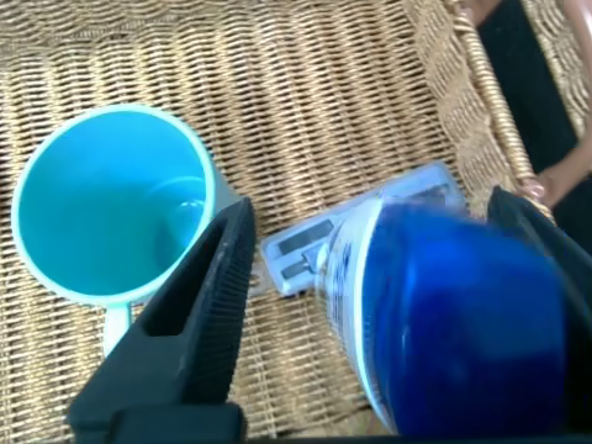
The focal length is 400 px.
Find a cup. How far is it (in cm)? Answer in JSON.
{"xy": [122, 191], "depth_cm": 20.2}
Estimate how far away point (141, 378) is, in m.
0.067
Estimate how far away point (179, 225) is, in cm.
24.0
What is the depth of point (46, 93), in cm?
26.9
